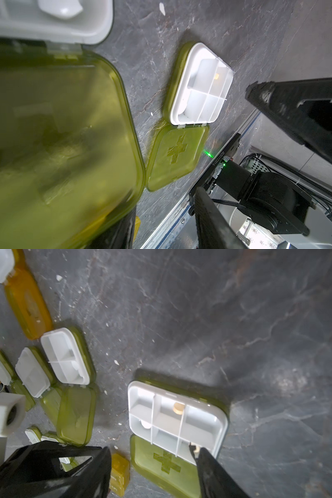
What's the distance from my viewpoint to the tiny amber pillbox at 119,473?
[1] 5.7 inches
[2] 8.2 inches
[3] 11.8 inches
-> 2
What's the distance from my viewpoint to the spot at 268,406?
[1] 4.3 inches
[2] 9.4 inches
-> 1
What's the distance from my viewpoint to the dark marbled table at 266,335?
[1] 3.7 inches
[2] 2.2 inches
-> 1
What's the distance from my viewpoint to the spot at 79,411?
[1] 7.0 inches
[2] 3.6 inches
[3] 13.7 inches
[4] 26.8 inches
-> 1
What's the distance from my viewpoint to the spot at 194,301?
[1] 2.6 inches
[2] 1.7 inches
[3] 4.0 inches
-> 3
